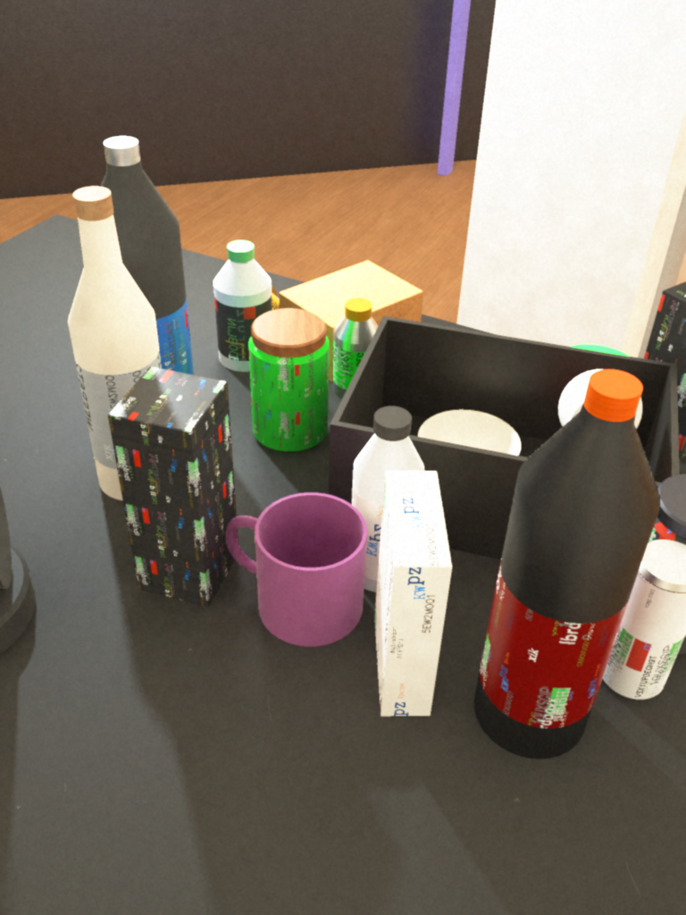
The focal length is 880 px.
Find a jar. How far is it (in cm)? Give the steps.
Location: (289, 379)
Edges: (288, 308), (288, 451)
Span in the image = 451 - 308 = 143 px
Actual span: about 14.9 cm
Distance from the camera = focal length * actual span / span in the image = 880 * 14.9 / 143 = 91.7 cm
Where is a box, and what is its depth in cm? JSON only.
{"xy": [411, 591], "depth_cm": 60.1}
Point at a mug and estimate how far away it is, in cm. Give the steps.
Location: (306, 542)
Edges: (282, 499), (338, 639)
Span in the image = sqrt((338 - 282)^2 + (639 - 499)^2) = 151 px
Actual span: about 12.7 cm
Distance from the camera = focal length * actual span / span in the image = 880 * 12.7 / 151 = 74.0 cm
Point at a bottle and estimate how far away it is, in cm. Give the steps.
Location: (351, 342)
Edges: (333, 383), (367, 300)
Span in the image = sqrt((367 - 333)^2 + (383 - 300)^2) = 90 px
Actual span: about 10.6 cm
Distance from the camera = focal length * actual span / span in the image = 880 * 10.6 / 90 = 103.6 cm
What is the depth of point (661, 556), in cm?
64.7
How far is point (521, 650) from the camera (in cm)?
60.2
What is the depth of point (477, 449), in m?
0.762
